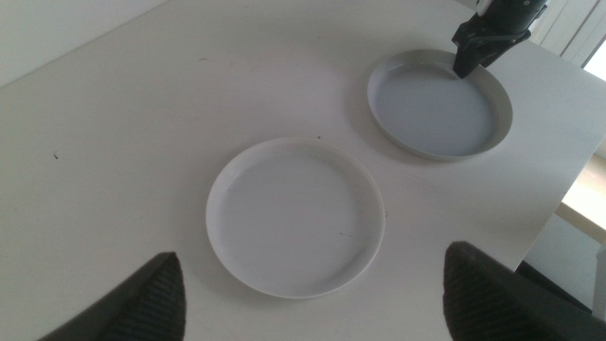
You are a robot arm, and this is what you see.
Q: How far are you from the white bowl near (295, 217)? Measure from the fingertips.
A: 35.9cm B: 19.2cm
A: A: 35.9cm
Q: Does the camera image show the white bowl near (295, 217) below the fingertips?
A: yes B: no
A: B: no
